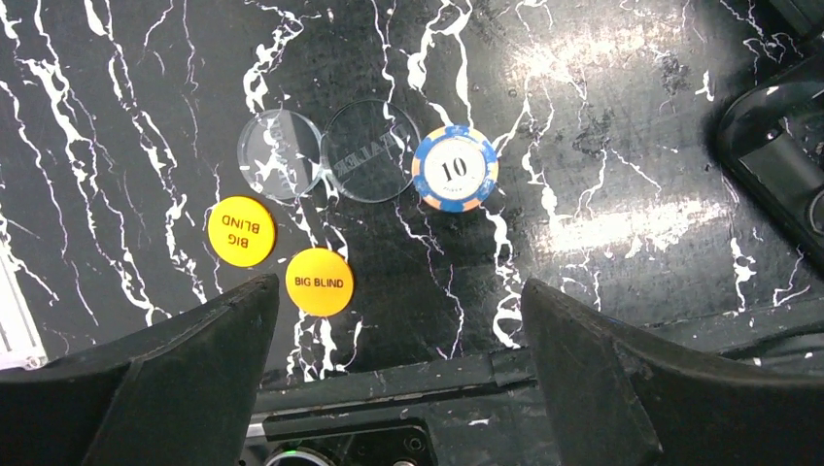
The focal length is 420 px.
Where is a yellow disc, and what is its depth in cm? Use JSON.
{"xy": [241, 225], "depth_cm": 28.7}
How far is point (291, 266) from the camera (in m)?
0.29
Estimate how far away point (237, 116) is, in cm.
27.7
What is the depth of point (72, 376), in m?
0.06
